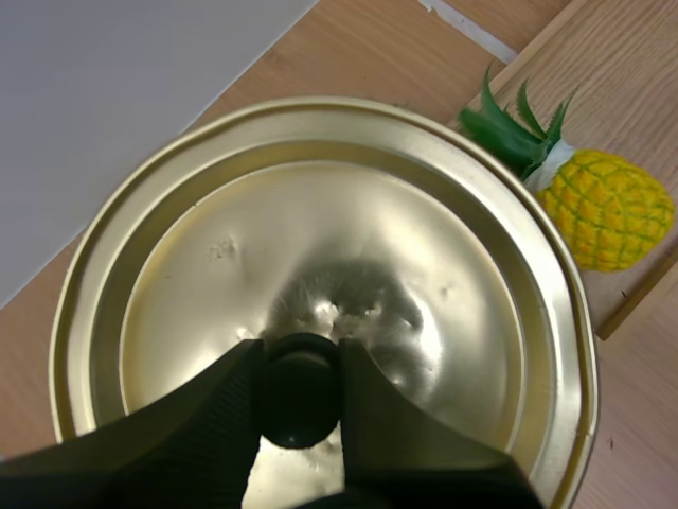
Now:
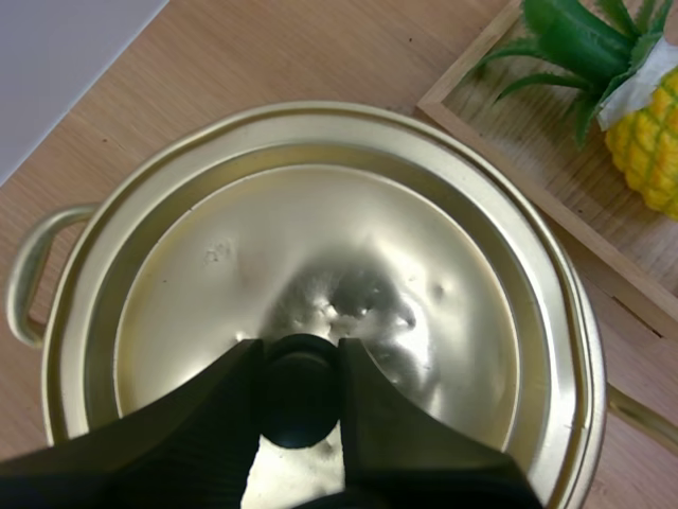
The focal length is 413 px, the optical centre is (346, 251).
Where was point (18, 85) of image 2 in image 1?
[108, 152]
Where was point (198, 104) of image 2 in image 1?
hidden
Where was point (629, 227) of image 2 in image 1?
hidden
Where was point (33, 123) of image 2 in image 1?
[115, 180]
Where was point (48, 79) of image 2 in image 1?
[129, 148]
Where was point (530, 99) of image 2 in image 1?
hidden
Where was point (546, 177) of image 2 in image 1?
hidden
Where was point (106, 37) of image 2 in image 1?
[174, 120]
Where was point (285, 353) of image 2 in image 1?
on the gripper
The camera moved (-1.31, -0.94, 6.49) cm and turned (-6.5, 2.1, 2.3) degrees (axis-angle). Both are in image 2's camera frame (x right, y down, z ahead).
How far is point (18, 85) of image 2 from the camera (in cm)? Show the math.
Match in image 1: (108, 152)
Lens distortion: small
Without the rotation = (108, 152) rotated by (6.5, -2.1, -2.3) degrees = (74, 109)
Disparity in x = 74 - 18 = 56 px
Pixels from centre = 74 - 346 = -272 px
Depth = (focal length · move right - pixels from centre · move ahead) / disparity = (413 · (-1.31) - (-272) · 6.49) / 56 = (-541.03 - (-1765.28)) / 56 = 1224.25 / 56 = 21.9 cm
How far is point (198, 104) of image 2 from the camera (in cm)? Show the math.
Match in image 1: hidden, so can't triangulate
Estimated depth ≈ 22.0 cm
